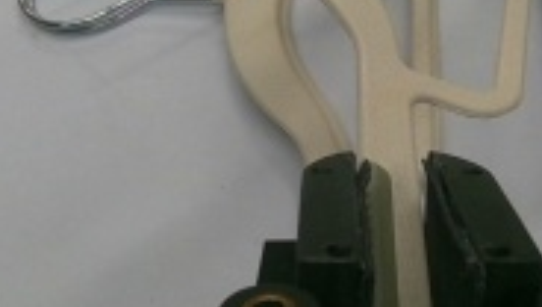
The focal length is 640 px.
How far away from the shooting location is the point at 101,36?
23.5 cm

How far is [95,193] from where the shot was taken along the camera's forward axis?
19.6cm

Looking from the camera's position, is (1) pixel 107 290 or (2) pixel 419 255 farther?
(1) pixel 107 290

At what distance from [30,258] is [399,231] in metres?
0.127

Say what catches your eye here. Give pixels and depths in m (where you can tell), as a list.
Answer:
- steel hook [69, 25]: 0.237 m
- cream hanger [396, 84]

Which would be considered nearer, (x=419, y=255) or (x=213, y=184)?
(x=419, y=255)

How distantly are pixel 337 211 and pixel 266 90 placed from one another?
121 millimetres

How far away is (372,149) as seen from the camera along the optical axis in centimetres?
10.4

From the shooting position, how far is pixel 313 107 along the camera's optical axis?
19.8cm

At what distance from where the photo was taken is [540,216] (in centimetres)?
17.2

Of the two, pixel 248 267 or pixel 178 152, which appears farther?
pixel 178 152

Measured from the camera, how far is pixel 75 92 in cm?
22.1

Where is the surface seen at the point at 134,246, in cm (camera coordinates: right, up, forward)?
(-3.8, -2.6, 18.3)

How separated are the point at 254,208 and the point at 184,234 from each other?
0.021m

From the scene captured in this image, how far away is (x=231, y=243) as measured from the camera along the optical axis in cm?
18.0

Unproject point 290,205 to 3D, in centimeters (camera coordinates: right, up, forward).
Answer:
(0.6, -1.5, 18.4)

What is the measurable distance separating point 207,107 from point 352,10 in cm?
8.8

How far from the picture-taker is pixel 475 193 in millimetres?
89
